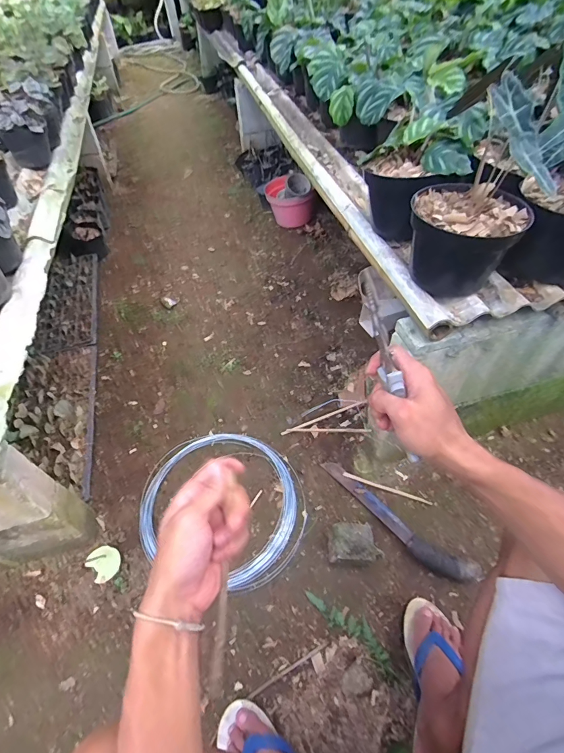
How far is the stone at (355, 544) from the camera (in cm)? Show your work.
Edge pixels: (327, 550), (382, 551)
Real size ≈ 11.6 cm
Apparent size = √((382 − 327)² + (551 − 550)²) = 55 px
Focal length ≈ 370 px
Depth = focal length × real size ÷ apparent size = 370 × 11.6 ÷ 55 = 78.0 cm
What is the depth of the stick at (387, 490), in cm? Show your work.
Edge pixels: (342, 474), (432, 504)
Real size ≈ 22.8 cm
Apparent size = √((432 − 342)² + (504 − 474)²) = 95 px
Depth = focal length × real size ÷ apparent size = 370 × 22.8 ÷ 95 = 88.8 cm
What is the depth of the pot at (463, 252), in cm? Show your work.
Edge pixels: (410, 220), (533, 220)
Real size ≈ 20.4 cm
Apparent size = 533 − 410 = 123 px
Depth = focal length × real size ÷ apparent size = 370 × 20.4 ÷ 123 = 61.4 cm
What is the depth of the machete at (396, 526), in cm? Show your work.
Edge pixels: (321, 466), (479, 580)
Real size ≈ 43.7 cm
Apparent size = √((479 − 321)² + (580 − 466)²) = 195 px
Depth = focal length × real size ÷ apparent size = 370 × 43.7 ÷ 195 = 82.9 cm
